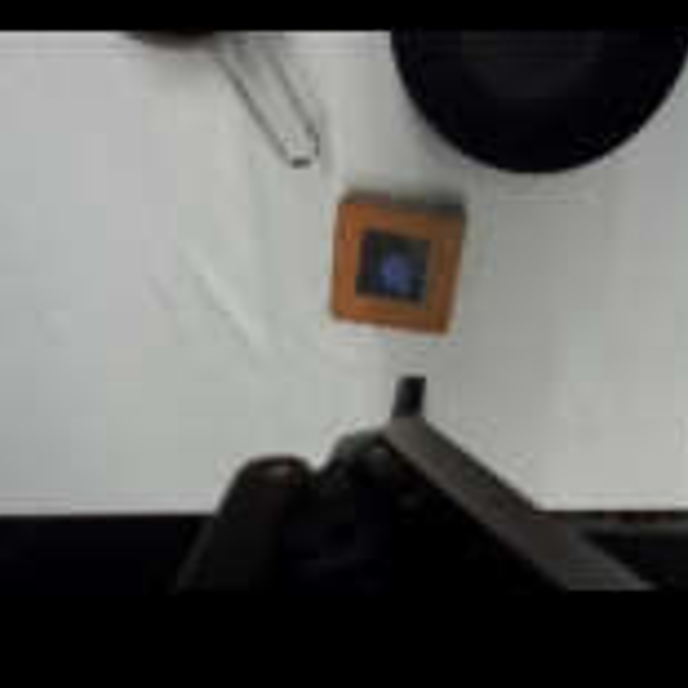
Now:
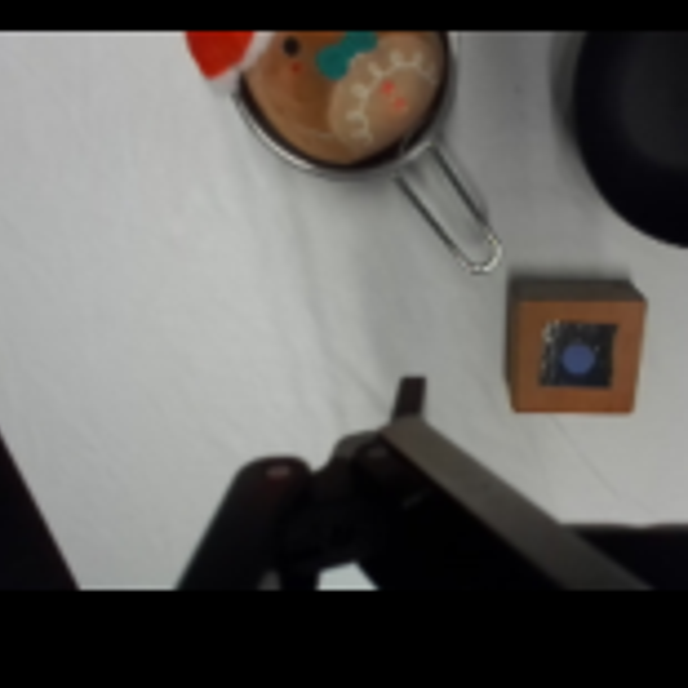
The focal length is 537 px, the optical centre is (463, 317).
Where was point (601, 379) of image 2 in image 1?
[417, 294]
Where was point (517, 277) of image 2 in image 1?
[352, 186]
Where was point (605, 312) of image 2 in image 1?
[424, 228]
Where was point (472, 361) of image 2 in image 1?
[305, 267]
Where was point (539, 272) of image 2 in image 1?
[374, 185]
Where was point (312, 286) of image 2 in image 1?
[144, 165]
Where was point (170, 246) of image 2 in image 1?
out of view
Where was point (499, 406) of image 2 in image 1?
[329, 315]
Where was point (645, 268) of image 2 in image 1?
[478, 195]
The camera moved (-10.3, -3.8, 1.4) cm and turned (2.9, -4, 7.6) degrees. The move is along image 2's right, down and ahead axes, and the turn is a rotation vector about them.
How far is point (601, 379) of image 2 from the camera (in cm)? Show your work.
Same point in image 1: (417, 294)
Lens distortion: small
Without the rotation = (417, 294) rotated by (-2.9, 4, -7.6) degrees = (454, 325)
Parallax in x = 454 - 601 = -147 px
Pixels from centre = 454 - 463 = -9 px
Depth = (focal length · move right - pixels from centre · move ahead) / parallax = (537 · (-10.3) - (-9) · 1.4) / (-147) = (-5531.1 - (-12.6)) / (-147) = -5518.5 / (-147) = 37.5 cm
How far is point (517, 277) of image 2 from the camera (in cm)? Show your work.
Same point in image 1: (352, 186)
Lens distortion: small
Without the rotation = (352, 186) rotated by (-2.9, 4, -7.6) degrees = (377, 229)
Parallax in x = 377 - 517 = -140 px
Pixels from centre = 377 - 463 = -86 px
Depth = (focal length · move right - pixels from centre · move ahead) / parallax = (537 · (-10.3) - (-86) · 1.4) / (-140) = (-5531.1 - (-120.4)) / (-140) = -5410.7 / (-140) = 38.6 cm
